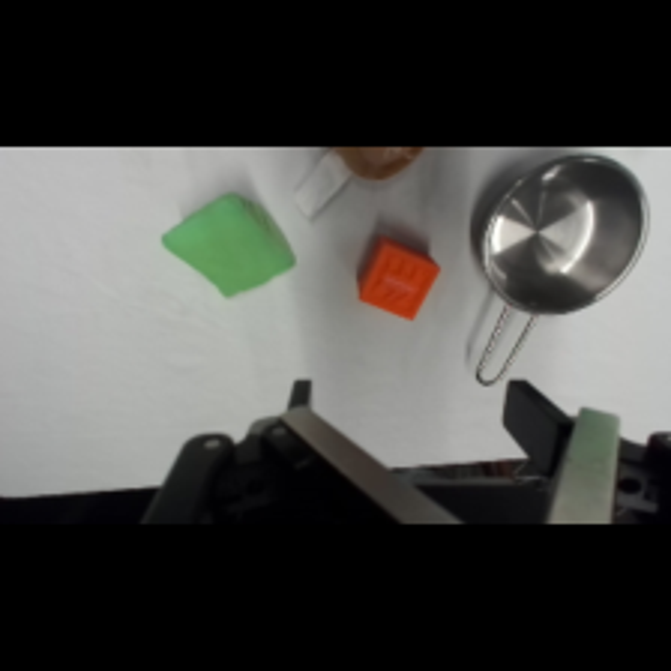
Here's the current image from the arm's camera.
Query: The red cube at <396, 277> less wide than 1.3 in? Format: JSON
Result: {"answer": false}
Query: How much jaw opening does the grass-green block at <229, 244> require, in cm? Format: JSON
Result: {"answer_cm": 8.1}
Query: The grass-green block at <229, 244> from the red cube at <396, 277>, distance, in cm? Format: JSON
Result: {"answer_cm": 15.3}
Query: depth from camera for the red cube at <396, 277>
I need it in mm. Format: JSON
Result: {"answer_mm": 326}
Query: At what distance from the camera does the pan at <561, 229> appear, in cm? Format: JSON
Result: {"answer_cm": 35.0}
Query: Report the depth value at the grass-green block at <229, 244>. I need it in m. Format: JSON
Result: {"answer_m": 0.322}
